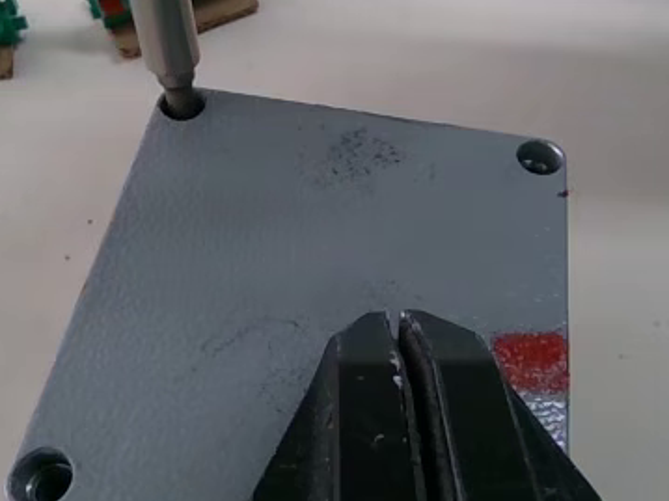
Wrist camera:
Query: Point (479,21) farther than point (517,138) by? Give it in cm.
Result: 9.6 cm.
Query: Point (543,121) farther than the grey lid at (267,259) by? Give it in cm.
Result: 9.7 cm.
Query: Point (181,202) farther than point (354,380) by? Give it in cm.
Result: 3.6 cm.
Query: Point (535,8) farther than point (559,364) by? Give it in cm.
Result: 12.8 cm.
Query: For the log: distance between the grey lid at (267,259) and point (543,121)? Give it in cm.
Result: 12.4 cm.
